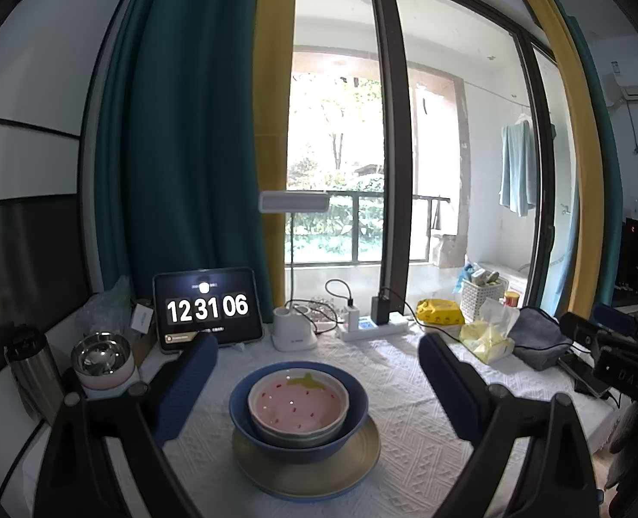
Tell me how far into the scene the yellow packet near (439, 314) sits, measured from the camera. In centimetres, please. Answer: Approx. 62.0 centimetres
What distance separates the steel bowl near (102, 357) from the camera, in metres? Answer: Approx. 0.315 metres
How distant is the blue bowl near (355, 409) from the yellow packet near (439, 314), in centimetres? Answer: Approx. 43.5 centimetres
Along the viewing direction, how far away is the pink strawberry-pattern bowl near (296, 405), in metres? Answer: Approx. 0.324 metres
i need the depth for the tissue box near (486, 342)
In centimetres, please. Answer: Approx. 47.6 centimetres
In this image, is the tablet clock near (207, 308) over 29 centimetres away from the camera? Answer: Yep
